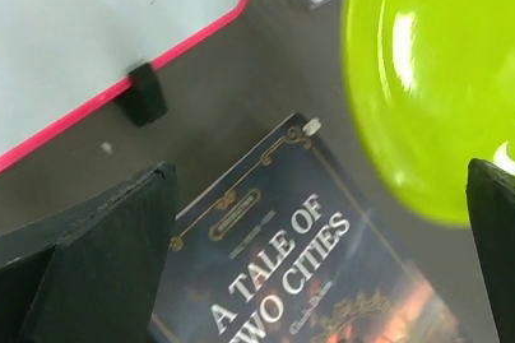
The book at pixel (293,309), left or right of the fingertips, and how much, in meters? I'd say 0.013 meters to the left.
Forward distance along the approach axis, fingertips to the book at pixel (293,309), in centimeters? About 0.9 centimeters.
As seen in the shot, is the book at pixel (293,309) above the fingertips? No.
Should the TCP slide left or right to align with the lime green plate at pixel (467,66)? I'd say right.
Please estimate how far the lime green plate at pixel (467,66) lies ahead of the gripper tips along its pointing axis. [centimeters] About 6.2 centimeters along the axis.
